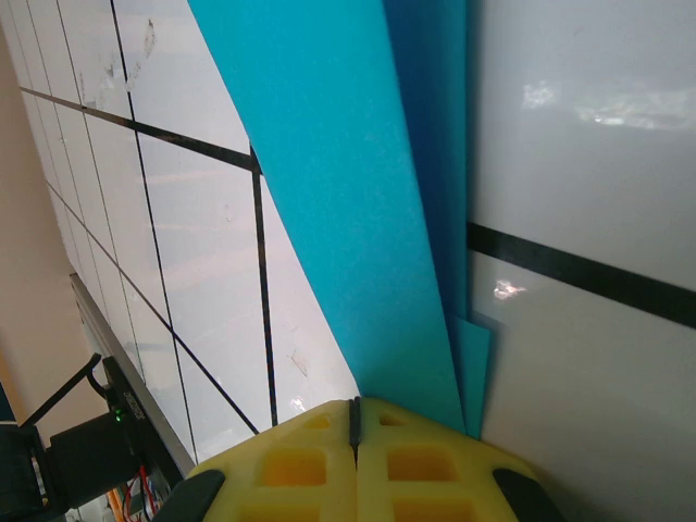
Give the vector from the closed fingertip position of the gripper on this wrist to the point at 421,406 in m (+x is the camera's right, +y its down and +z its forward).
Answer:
(0.012, -0.008, -0.013)

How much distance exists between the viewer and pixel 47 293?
578 mm

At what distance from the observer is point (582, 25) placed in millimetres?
45

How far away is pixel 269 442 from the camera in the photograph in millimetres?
71

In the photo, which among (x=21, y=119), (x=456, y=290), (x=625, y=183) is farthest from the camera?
(x=21, y=119)

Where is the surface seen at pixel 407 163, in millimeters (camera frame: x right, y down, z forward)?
(9, -15, 62)

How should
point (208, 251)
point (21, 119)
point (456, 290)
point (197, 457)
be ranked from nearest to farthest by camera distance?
point (456, 290) → point (208, 251) → point (197, 457) → point (21, 119)

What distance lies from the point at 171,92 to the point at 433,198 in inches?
4.31

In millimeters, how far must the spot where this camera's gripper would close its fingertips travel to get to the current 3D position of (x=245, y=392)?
75

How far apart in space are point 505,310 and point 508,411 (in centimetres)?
1.7

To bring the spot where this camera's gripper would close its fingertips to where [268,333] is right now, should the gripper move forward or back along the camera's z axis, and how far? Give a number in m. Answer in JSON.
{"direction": "forward", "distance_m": 0.034}

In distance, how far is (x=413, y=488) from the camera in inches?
2.30

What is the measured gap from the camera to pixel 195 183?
14.0 cm

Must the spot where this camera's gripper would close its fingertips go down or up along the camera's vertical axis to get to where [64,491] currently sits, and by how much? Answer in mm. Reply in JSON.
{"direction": "down", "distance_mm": 139}

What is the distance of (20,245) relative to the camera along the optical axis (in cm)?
53.7

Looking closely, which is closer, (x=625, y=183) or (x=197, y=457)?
(x=625, y=183)

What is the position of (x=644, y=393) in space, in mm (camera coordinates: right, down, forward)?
(35, 15, 50)

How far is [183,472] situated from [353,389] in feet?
0.871

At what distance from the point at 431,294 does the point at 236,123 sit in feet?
0.229

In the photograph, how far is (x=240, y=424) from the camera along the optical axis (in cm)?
17.1

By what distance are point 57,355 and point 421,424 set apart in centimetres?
70.0

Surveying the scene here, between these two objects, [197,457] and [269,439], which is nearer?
[269,439]

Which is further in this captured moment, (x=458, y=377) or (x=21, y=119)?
(x=21, y=119)

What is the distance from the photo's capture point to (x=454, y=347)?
0.070 m

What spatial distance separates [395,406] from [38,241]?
61.9 cm

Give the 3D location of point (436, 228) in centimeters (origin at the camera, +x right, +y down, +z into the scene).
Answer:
(1.3, -0.6, 6.5)

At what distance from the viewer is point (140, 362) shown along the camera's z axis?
31.9 cm
